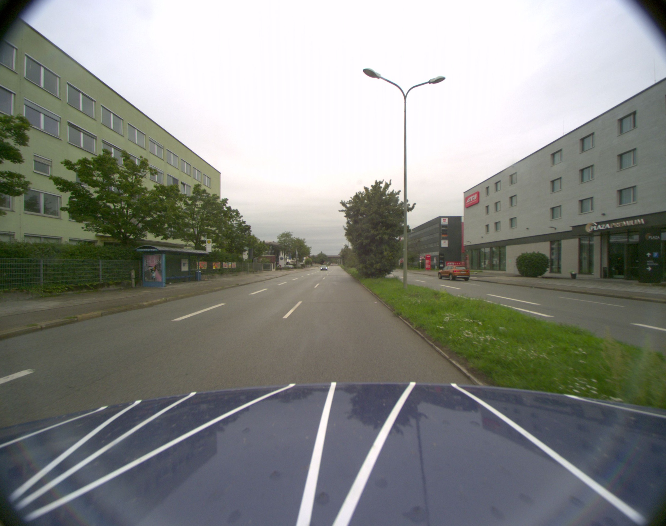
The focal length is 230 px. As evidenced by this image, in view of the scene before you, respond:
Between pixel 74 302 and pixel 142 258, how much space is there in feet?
17.7

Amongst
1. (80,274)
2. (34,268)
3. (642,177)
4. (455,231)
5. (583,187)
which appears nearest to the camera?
(34,268)

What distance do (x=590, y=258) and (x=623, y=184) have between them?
6908 millimetres

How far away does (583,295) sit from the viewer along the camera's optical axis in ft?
43.5

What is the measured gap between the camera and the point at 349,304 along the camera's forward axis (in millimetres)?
9492

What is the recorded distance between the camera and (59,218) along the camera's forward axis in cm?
1914

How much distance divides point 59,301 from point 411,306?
570 inches

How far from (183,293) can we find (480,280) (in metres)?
25.9

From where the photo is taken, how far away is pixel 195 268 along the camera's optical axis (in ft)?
69.9

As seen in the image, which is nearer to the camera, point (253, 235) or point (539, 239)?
point (539, 239)

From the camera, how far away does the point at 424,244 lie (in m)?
57.9

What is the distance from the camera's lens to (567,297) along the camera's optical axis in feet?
40.5

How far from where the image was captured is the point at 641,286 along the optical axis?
1484cm

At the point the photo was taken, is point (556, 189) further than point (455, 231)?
No

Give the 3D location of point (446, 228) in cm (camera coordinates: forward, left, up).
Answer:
(5328, -2559, 849)

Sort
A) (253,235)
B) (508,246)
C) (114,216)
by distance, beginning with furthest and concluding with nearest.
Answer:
(253,235)
(508,246)
(114,216)

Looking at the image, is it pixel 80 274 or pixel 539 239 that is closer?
pixel 80 274

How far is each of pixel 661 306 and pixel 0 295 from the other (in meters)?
27.0

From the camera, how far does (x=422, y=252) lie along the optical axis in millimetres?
58658

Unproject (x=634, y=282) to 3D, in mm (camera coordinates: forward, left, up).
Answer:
(17569, -22512, -1283)

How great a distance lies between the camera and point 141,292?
1339cm

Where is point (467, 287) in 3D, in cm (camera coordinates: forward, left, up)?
(1712, -975, -161)

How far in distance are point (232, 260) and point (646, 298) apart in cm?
3305
